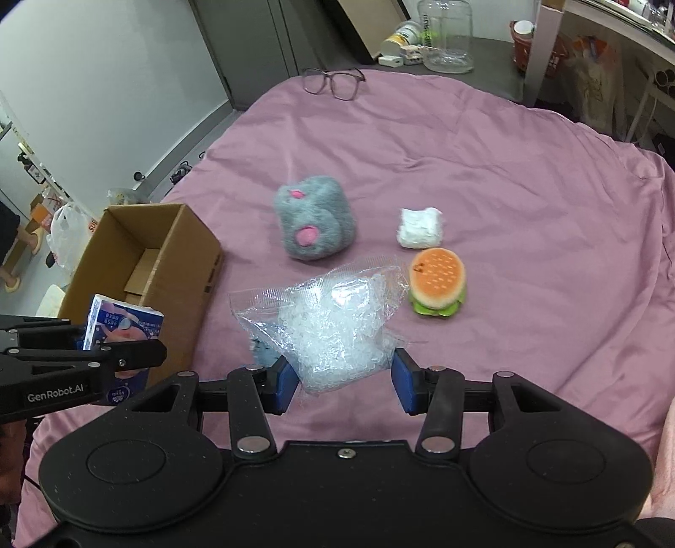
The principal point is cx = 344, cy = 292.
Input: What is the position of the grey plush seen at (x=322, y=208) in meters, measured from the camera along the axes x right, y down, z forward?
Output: (-0.023, -0.064, 0.285)
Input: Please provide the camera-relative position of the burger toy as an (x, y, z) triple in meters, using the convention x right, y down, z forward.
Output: (0.076, -0.006, 0.259)
